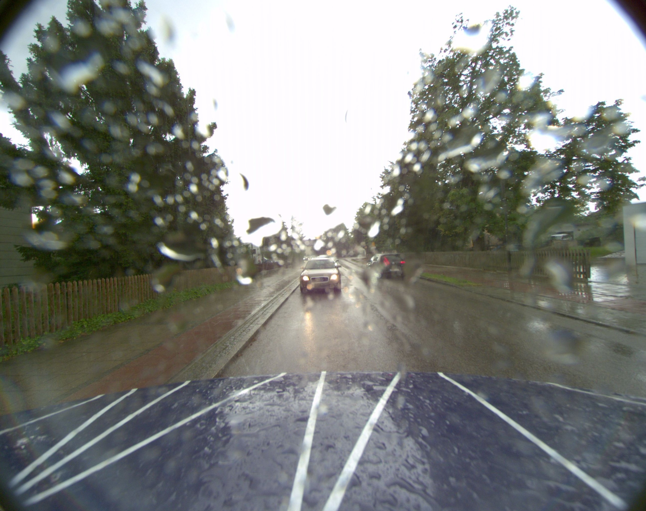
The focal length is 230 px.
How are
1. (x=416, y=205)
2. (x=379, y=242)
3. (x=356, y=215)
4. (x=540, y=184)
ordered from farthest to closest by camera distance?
1. (x=356, y=215)
2. (x=379, y=242)
3. (x=416, y=205)
4. (x=540, y=184)

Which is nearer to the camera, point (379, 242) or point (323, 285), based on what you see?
point (323, 285)

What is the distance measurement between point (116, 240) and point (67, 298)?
8.85 ft

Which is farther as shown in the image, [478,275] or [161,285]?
[478,275]

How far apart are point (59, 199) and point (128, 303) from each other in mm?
4142

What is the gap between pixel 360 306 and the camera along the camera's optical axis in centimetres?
723

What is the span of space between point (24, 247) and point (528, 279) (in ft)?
62.6

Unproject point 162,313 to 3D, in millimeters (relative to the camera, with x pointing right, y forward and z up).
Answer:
(-4757, 6683, -1614)

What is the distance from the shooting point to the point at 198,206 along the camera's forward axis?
26.4 feet

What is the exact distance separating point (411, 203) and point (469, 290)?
46.2ft

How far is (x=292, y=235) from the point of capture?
163ft

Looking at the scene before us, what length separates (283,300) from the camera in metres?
8.25

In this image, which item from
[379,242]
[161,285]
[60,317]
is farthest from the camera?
[379,242]

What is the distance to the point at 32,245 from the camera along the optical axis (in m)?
7.99

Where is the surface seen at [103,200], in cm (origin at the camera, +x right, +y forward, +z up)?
(-601, 616, 155)

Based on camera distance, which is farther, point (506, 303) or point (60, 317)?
point (506, 303)

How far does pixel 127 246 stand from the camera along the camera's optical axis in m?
6.62

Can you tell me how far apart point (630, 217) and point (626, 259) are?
1.78 meters

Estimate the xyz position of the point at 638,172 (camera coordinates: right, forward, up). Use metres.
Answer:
(17.92, 12.95, 4.85)

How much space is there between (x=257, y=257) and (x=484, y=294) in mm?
15184

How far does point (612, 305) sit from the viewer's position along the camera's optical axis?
218 inches

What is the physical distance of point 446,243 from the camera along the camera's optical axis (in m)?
21.0

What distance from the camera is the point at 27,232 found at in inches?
309
